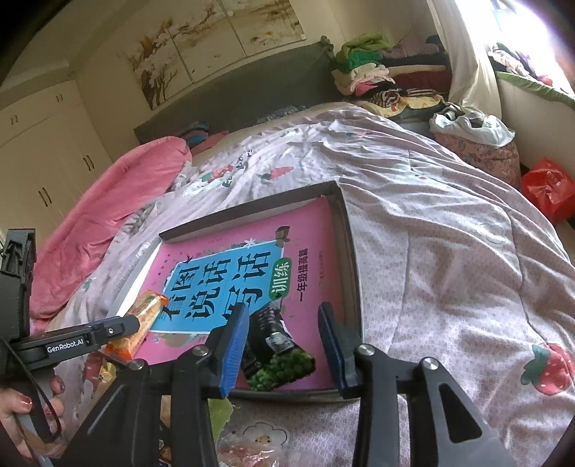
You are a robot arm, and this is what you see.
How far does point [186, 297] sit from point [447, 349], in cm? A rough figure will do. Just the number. 26
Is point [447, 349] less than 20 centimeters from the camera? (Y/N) Y
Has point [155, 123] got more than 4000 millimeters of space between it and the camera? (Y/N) N
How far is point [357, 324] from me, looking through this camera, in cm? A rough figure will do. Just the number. 12
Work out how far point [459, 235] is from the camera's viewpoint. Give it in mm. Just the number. 143
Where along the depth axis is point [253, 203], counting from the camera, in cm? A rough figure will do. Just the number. 29
